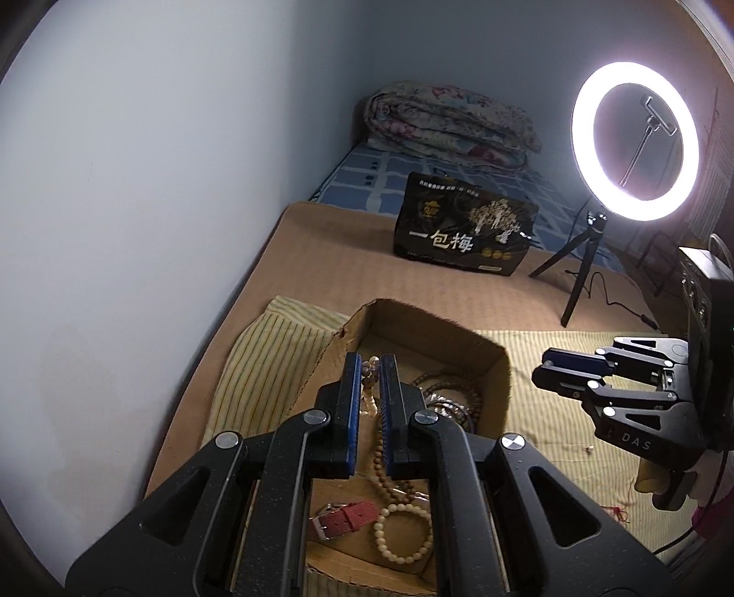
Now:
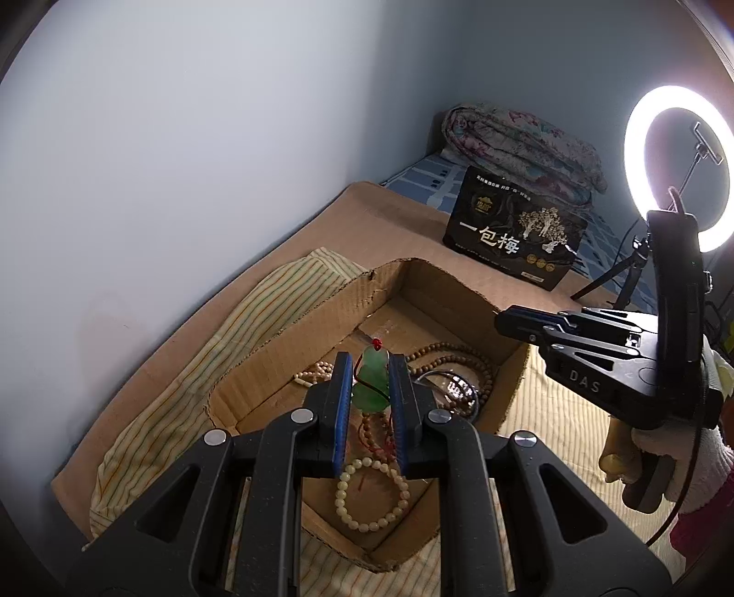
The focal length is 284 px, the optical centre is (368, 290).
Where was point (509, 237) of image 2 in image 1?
[462, 235]
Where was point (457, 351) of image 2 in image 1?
[440, 376]
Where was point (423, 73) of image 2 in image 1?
[339, 68]
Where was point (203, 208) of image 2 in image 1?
[148, 303]
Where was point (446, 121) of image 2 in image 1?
[367, 111]
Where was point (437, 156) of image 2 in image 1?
[364, 146]
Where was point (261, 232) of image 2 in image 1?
[211, 297]
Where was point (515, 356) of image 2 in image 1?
[498, 365]
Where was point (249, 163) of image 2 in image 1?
[180, 234]
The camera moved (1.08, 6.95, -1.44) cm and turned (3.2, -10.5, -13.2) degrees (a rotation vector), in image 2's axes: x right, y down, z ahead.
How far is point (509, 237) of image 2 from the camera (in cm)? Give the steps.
Match in image 1: (462, 235)
Lens distortion: too large to triangulate
Depth by eye: about 42.6 cm
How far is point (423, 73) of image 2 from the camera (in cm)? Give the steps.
Match in image 1: (339, 68)
Lens distortion: too large to triangulate
Depth by eye: about 62.5 cm
